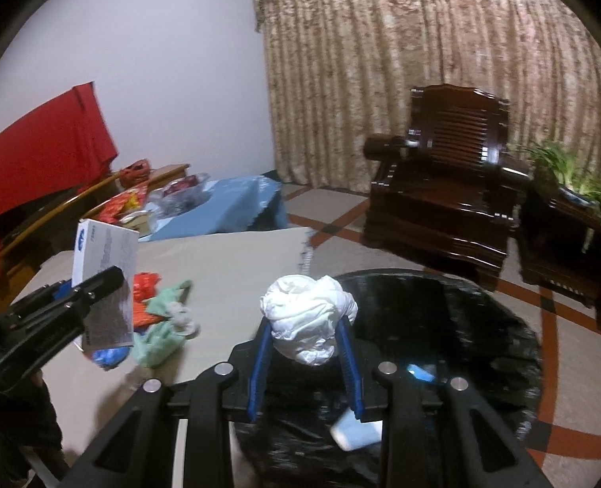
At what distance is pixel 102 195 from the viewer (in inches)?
45.15

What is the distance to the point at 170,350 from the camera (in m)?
0.284

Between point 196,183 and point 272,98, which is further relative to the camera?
point 272,98

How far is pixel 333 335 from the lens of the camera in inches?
4.53

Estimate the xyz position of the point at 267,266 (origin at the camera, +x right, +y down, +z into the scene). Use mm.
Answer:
(-62, 41, 455)

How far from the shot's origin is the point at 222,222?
28.16 inches

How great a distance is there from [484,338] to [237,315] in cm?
36.3

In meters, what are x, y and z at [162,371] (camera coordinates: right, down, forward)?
(-0.192, 0.171, 0.262)

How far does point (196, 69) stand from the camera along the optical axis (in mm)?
1626

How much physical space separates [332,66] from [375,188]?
1.431m

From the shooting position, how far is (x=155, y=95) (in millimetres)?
1448

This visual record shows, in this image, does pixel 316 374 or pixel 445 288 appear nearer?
pixel 316 374

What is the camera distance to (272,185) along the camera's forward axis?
3.548 ft

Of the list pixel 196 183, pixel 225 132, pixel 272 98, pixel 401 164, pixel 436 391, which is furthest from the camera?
pixel 272 98

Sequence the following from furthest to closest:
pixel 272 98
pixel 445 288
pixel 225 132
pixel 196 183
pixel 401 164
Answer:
1. pixel 272 98
2. pixel 225 132
3. pixel 401 164
4. pixel 196 183
5. pixel 445 288

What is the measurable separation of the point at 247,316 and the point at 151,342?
15.6 cm

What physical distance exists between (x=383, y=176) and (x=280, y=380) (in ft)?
3.921

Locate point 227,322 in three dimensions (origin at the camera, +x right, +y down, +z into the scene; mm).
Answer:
(-110, 116, 337)

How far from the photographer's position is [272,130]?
2519 mm

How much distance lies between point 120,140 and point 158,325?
1.818 m

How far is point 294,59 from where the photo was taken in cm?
191.1

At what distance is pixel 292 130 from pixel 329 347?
2.560m

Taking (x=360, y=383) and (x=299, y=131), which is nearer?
(x=360, y=383)
